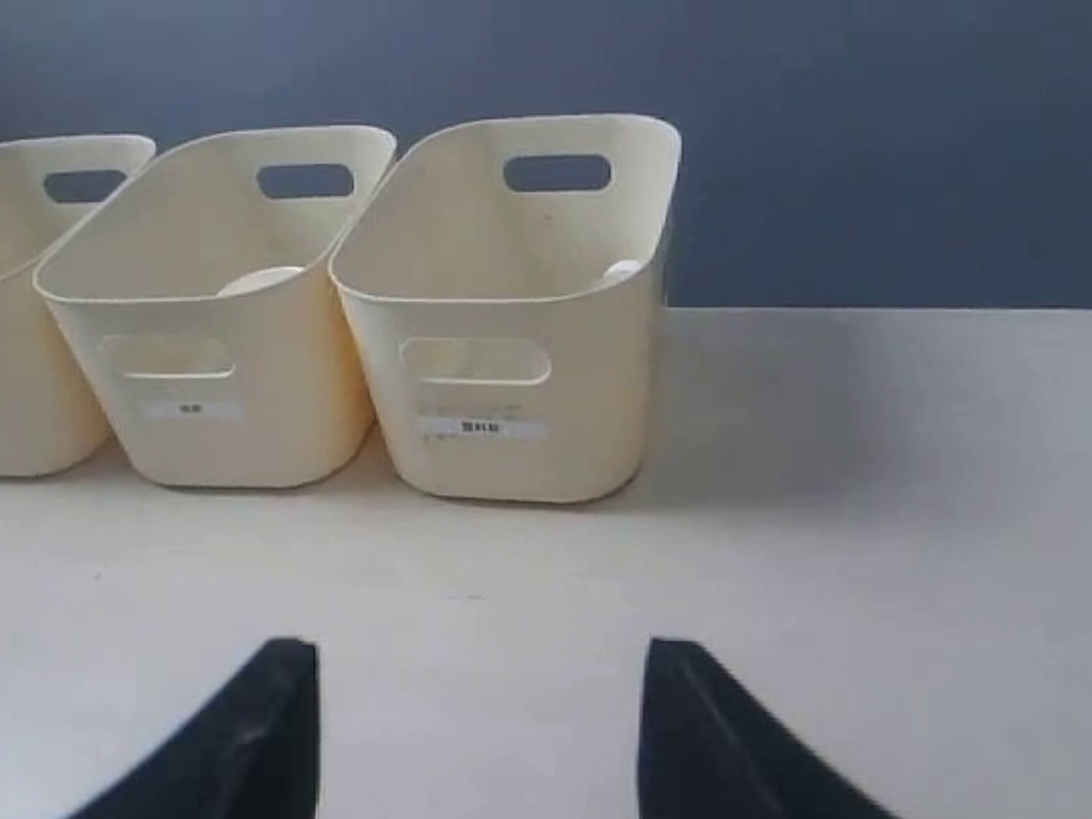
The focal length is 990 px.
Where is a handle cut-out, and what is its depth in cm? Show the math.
Position in the image: (148, 354)
Edges: (106, 355), (229, 355)
Span in pixels = 229 - 106 = 123 px
Real span: about 6.9 cm
Depth = focal length * real span / span in pixels = 990 * 6.9 / 123 = 55.5 cm
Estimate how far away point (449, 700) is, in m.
0.470
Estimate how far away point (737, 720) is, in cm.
9.6
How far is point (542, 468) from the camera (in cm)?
54.2
